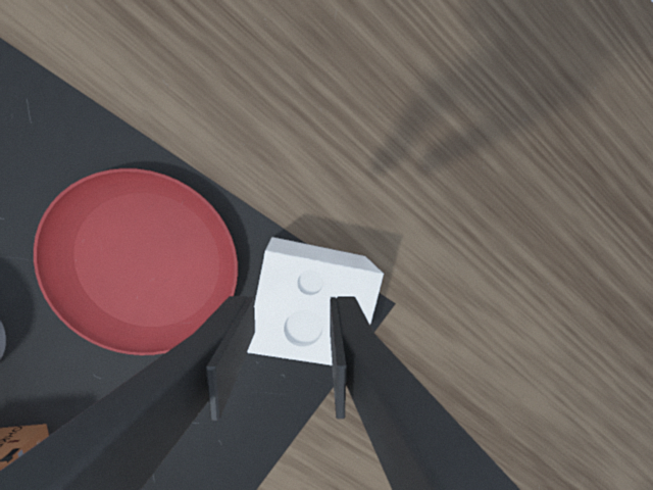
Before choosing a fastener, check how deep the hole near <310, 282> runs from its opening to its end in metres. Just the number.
0.004
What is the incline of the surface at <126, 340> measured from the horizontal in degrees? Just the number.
44
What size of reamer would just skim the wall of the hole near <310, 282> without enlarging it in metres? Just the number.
0.019
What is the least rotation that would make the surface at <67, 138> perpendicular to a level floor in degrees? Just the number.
90
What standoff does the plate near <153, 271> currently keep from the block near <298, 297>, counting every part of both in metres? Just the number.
0.021
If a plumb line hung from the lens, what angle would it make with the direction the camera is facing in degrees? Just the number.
12
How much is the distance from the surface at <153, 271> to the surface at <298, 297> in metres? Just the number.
0.136
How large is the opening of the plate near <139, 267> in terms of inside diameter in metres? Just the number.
0.149
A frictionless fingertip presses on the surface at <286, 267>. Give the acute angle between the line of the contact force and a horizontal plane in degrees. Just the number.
90
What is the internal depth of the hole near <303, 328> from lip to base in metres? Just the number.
0.005
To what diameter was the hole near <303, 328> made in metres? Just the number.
0.029
